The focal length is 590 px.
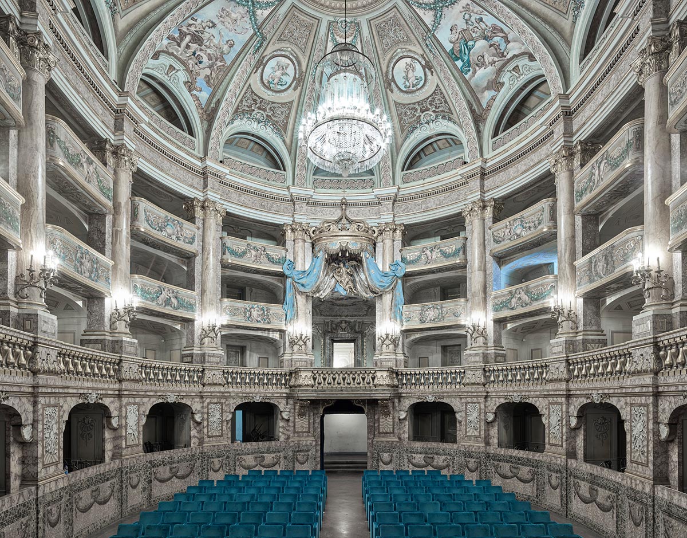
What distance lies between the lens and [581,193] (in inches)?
639

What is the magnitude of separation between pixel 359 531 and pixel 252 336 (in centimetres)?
1171

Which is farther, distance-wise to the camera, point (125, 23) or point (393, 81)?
point (393, 81)

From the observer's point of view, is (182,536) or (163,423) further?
(163,423)

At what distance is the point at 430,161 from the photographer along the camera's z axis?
81.8 feet

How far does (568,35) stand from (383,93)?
7840 mm

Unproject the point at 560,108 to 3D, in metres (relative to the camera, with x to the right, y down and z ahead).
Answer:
(6.33, -4.70, 17.16)

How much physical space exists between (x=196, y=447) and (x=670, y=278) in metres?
14.7

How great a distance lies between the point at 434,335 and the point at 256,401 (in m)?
7.86

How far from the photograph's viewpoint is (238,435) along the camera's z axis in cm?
2497

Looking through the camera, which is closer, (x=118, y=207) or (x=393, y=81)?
(x=118, y=207)

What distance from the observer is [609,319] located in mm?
18031

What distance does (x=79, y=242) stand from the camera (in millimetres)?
14562

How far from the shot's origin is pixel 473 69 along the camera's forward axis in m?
21.2

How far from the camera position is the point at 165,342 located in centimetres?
2280

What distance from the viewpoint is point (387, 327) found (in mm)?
22391

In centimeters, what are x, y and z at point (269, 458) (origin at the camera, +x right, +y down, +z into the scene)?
(-267, 681, 2117)

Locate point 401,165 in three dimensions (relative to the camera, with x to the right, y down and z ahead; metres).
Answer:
(2.42, -4.31, 24.42)

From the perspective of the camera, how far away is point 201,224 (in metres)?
21.3

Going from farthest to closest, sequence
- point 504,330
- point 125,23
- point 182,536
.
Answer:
point 504,330 → point 125,23 → point 182,536

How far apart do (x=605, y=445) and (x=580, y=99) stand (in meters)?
9.50

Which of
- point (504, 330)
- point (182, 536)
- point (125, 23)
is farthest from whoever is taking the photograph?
point (504, 330)

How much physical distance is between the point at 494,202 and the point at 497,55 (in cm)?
505
